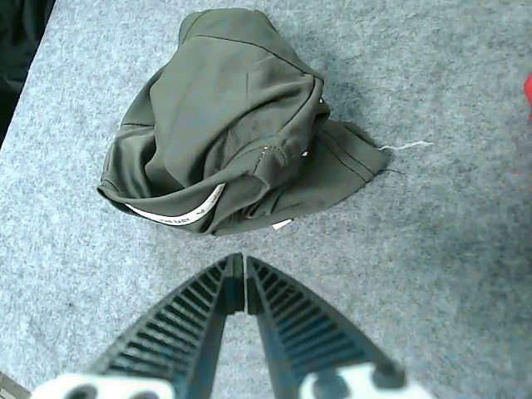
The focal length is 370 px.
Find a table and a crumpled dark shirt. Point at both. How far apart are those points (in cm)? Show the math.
Table: pixel (449, 250), depth ~ 21.2 cm
Crumpled dark shirt: pixel (225, 125), depth ~ 19.4 cm
Gap across the image ~ 14.1 cm
Depth gap = 21.2 - 19.4 = 1.8 cm
Straight-line distance = sqrt(gap across the image**2 + depth gap**2) = sqrt(14.1**2 + 1.8**2) = 14.2 cm
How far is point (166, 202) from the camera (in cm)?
21.7
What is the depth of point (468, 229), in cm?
21.0
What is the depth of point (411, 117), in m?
0.234
